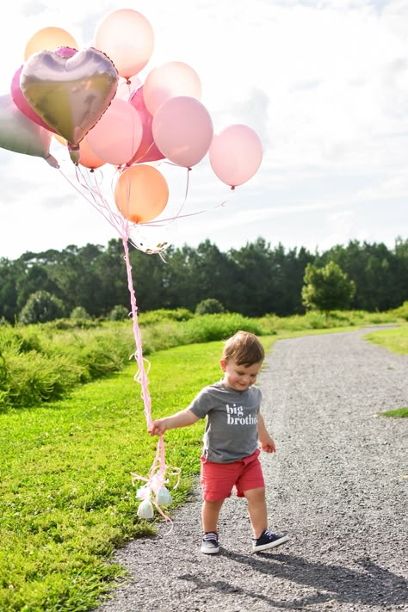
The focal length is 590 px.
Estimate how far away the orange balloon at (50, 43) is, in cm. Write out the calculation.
Opposite edges: (23, 55), (77, 43)
Actual span ≈ 40.2 cm
Span in the image = √((77 - 23)² + (55 - 43)²) = 55 px
Distance from the camera = focal length · actual span / span in the image = 590 · 40.2 / 55 = 431.2 cm
